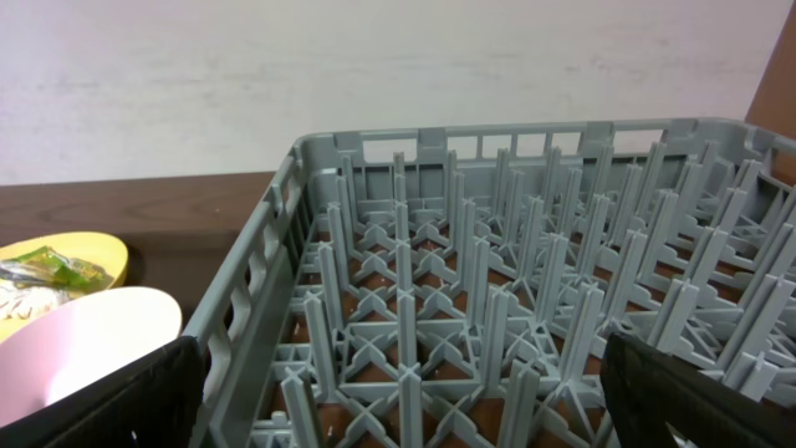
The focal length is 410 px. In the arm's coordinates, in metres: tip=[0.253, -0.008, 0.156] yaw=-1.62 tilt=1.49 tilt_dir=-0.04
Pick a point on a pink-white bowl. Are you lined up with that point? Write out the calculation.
Pink-white bowl: at (112, 325)
Going straight down, the gripper lands: below the picture
Error right in the picture ≈ -0.223 m
Error up in the picture ≈ 0.156 m
Picture right, in the arm's axes = (cos(yaw), sin(yaw)) = (cos(-1.62), sin(-1.62)) = (-0.049, -0.999)
Picture up, in the arm's axes = (-sin(yaw), cos(yaw)) = (0.999, -0.049)
Move = error right × picture right + error up × picture up = -0.223 × (-0.049, -0.999) + 0.156 × (0.999, -0.049) = (0.167, 0.215) m
New position = tip + move = (0.253, -0.008) + (0.167, 0.215) = (0.420, 0.207) m
Distance to move = √(0.167² + 0.215²) = 0.272 m
Lined up (within 0.02 m)? 0.272 ≥ 0.02, so no
